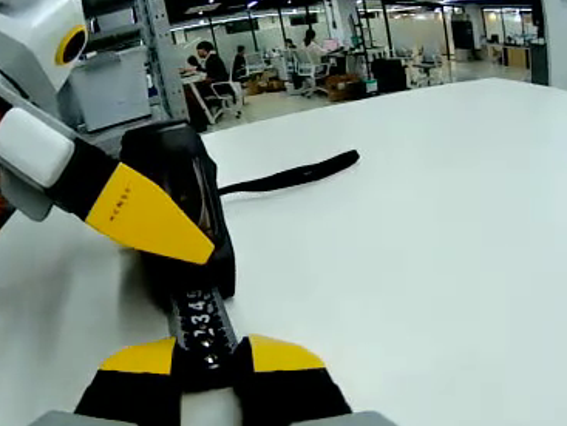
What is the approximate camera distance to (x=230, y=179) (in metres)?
0.31

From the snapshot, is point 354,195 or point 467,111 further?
point 467,111

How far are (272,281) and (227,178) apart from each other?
16.7 cm

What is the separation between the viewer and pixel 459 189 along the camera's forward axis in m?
0.23

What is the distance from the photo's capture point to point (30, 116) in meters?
0.10

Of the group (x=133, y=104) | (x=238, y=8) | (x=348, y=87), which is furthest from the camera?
(x=238, y=8)

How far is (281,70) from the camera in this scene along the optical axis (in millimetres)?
5148

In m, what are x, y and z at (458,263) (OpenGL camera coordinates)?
(0.095, -0.028, -0.157)

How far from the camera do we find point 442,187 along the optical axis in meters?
0.23

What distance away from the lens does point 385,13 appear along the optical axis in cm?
501.7

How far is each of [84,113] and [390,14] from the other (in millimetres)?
6070

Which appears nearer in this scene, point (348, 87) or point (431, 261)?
point (431, 261)

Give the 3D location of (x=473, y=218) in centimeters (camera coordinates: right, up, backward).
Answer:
(12.6, -0.6, -19.0)

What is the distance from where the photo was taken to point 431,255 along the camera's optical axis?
16.7 centimetres

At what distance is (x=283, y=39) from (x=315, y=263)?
582.9cm

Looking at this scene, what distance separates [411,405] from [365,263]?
0.282ft

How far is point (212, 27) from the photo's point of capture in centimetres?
490.0

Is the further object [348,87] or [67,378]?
[348,87]

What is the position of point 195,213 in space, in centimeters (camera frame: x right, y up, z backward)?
(-4.0, -0.1, -14.4)

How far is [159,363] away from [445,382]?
10.0 cm

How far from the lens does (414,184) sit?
246mm

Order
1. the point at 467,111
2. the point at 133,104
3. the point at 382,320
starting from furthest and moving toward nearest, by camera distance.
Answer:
the point at 133,104
the point at 467,111
the point at 382,320

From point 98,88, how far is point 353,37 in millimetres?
4979
